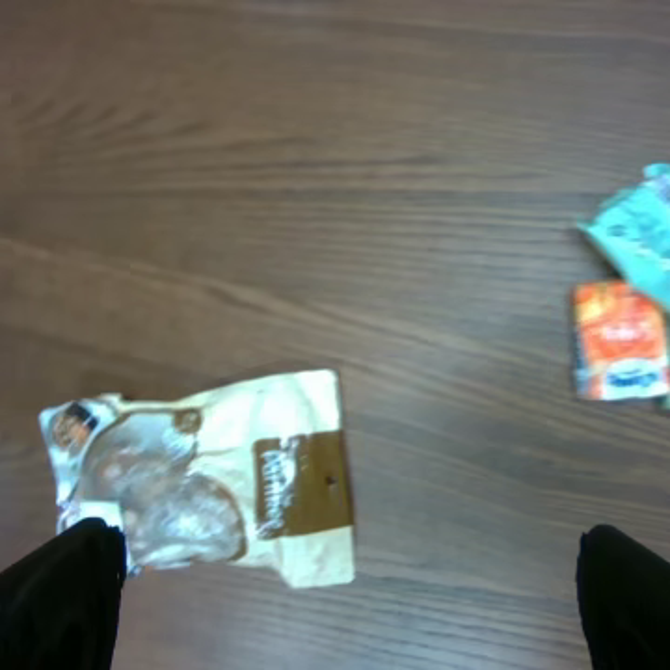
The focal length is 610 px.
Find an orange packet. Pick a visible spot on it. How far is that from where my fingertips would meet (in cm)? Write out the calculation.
Where the fingertips would meet: pixel (361, 553), depth ≈ 9.5 cm
Orange packet: pixel (622, 345), depth ≈ 37.7 cm
Forward = object depth − fingertip depth = 37.7 − 9.5 = 28.2 cm
Right of the fingertips ≈ 16.2 cm
Down from the fingertips ≈ -2.6 cm
Total distance = √(forward² + right² + down²) = √(28.2² + 16.2² + (-2.6)²) = 32.6 cm
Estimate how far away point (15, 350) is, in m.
0.502
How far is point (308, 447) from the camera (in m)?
0.427
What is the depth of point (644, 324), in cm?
37.4
